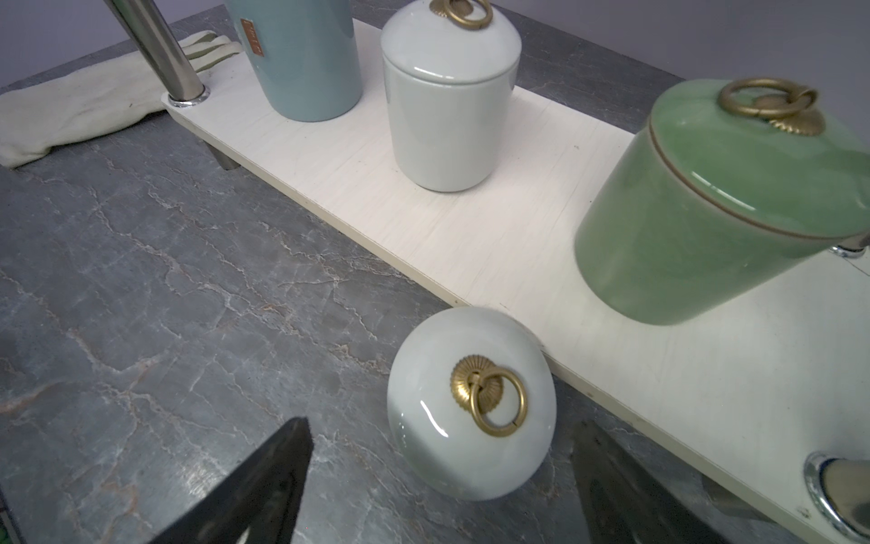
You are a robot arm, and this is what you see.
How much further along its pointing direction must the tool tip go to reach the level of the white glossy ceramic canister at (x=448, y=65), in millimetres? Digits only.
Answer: 107
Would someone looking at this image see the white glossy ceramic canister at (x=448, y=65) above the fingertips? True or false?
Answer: true
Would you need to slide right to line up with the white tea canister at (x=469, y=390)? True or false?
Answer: true
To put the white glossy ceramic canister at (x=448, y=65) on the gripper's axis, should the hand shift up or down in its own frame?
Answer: up
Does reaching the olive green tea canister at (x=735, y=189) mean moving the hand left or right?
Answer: right
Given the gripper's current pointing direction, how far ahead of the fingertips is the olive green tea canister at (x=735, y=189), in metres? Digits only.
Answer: 0.041
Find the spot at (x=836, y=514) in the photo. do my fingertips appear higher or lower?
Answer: higher
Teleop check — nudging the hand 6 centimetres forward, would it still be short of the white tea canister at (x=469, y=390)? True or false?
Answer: false
